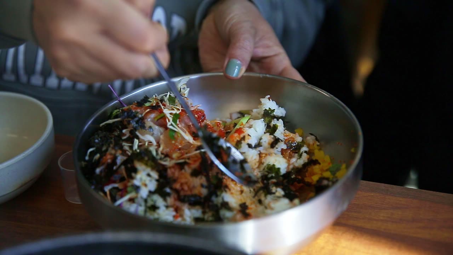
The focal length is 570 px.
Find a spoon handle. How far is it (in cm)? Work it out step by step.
Pixel: (177, 93)
Edges: (152, 53), (201, 136)
Size in pixels = √((201 − 152)² + (136 − 53)²) = 96 px
True size ≈ 6.9 cm
Distance from the camera = focal length × true size ÷ size in pixels = 570 × 6.9 ÷ 96 = 41.0 cm
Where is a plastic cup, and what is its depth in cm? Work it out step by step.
Pixel: (69, 177)
Edges: (64, 153), (74, 203)
Size in pixels = √((74 − 64)² + (203 − 153)²) = 51 px
True size ≈ 4.0 cm
Distance from the camera = focal length × true size ÷ size in pixels = 570 × 4.0 ÷ 51 = 44.7 cm
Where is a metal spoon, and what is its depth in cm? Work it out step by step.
Pixel: (214, 141)
Edges: (150, 55), (248, 185)
Size in pixels = √((248 − 150)² + (185 − 55)²) = 163 px
True size ≈ 11.5 cm
Distance from the camera = focal length × true size ÷ size in pixels = 570 × 11.5 ÷ 163 = 40.2 cm
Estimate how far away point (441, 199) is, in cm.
44.4
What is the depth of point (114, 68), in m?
0.365
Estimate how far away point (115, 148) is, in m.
0.416
